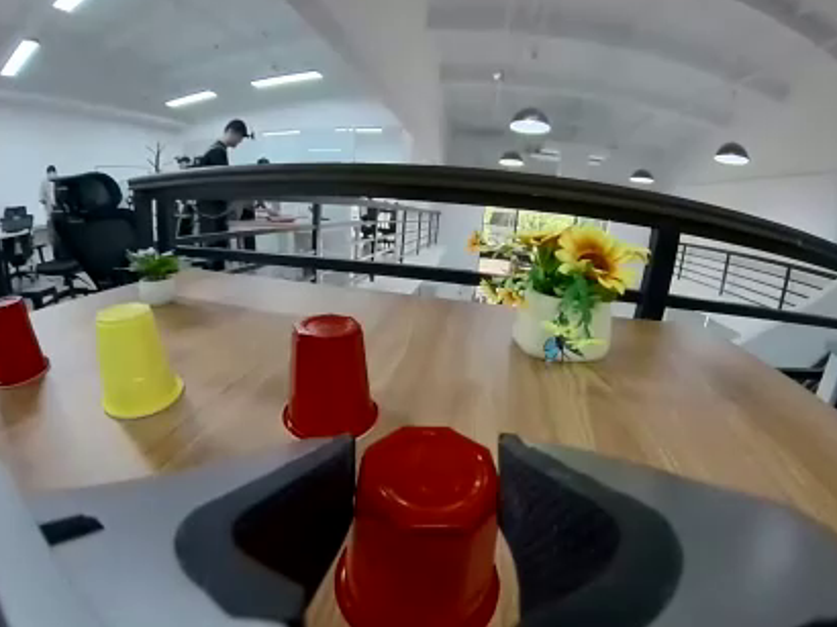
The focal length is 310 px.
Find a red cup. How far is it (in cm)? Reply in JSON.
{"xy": [329, 358], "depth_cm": 19.4}
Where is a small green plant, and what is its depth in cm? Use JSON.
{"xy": [148, 264], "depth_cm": 39.0}
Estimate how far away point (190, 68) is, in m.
3.85
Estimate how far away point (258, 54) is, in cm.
385.7
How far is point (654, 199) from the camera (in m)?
0.57
